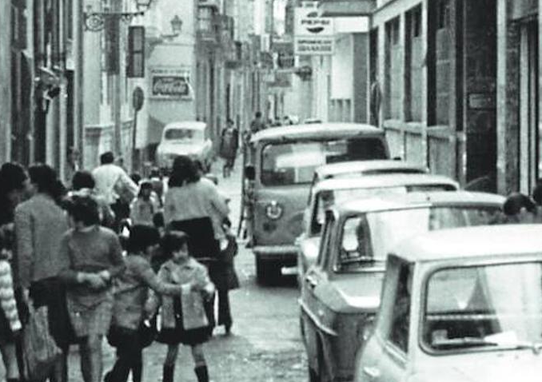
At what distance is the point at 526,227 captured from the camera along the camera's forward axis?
843 cm

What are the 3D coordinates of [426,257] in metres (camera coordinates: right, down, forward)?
(0.69, 0.30, 8.12)

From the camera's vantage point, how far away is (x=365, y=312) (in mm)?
11145

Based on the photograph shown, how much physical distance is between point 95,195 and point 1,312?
20.5 feet

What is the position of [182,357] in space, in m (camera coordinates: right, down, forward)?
(-0.75, 1.42, 15.57)

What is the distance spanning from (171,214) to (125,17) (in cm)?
2549

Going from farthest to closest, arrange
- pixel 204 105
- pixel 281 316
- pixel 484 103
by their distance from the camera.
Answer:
pixel 204 105
pixel 484 103
pixel 281 316

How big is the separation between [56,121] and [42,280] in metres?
16.2

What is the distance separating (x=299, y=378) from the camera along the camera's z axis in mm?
14177

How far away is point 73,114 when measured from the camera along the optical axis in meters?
32.2

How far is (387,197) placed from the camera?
1315 centimetres

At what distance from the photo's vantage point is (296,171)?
21.9 meters

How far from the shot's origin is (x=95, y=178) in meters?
22.2

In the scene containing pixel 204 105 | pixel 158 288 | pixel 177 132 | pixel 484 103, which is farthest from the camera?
pixel 204 105

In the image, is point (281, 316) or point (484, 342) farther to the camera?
point (281, 316)

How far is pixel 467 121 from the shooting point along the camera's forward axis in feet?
80.9

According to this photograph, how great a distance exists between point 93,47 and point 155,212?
17.7 m

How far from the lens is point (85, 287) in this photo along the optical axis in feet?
40.1

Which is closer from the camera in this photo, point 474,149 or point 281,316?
point 281,316

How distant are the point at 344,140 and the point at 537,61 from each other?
2721 mm

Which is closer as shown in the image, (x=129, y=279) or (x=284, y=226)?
(x=129, y=279)

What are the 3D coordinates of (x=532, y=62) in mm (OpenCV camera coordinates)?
(3048, -1499, 21250)

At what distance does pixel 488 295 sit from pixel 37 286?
5792mm
